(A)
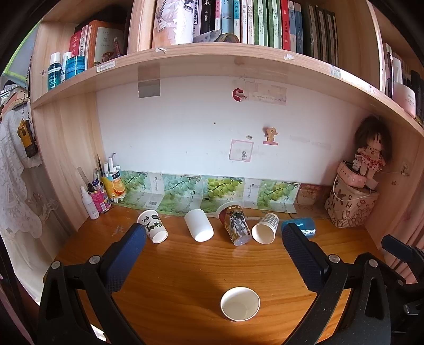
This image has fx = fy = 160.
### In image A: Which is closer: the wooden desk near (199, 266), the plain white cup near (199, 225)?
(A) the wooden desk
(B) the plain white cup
(A)

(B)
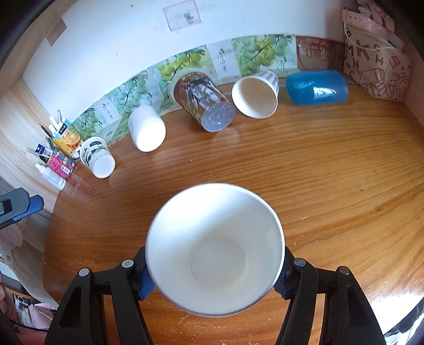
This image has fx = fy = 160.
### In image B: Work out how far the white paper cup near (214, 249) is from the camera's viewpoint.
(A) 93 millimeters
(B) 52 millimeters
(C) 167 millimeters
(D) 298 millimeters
(A)

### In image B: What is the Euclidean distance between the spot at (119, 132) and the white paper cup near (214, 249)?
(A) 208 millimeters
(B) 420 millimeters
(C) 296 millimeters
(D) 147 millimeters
(B)

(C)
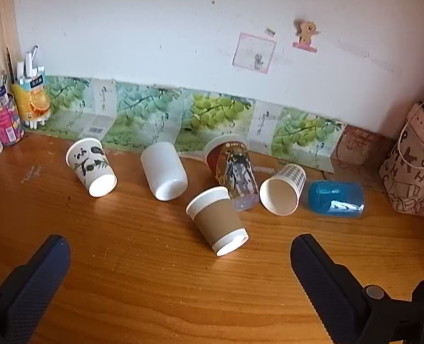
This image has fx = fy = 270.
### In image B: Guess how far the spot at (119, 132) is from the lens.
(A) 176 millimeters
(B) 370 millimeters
(B)

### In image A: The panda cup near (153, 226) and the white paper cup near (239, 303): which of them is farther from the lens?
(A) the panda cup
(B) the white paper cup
(A)

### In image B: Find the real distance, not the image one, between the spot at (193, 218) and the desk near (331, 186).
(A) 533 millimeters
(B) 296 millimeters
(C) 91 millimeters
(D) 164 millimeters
(D)

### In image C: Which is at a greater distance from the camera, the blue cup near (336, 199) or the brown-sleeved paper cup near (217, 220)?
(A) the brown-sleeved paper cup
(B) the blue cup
(B)

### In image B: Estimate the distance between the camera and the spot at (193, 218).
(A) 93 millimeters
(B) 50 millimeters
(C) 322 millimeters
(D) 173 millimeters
(A)

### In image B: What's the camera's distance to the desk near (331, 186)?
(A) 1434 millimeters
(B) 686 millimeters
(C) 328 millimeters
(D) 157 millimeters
(D)

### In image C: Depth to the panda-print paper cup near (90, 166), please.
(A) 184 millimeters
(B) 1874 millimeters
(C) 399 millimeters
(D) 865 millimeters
(C)

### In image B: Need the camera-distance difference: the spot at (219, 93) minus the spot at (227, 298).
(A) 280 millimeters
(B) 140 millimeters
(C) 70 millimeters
(B)

